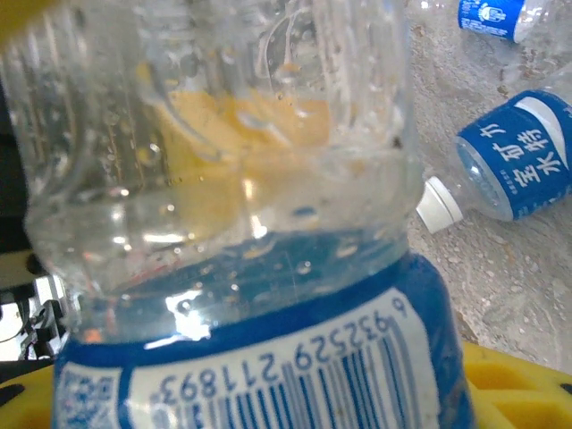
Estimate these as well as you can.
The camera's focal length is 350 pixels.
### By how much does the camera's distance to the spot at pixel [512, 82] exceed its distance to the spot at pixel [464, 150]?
The spot at pixel [512, 82] is 56 mm farther back.

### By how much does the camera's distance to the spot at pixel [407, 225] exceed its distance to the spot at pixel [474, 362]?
The spot at pixel [407, 225] is 181 mm farther back.

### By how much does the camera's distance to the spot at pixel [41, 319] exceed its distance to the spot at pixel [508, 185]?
The spot at pixel [41, 319] is 216 mm farther back.

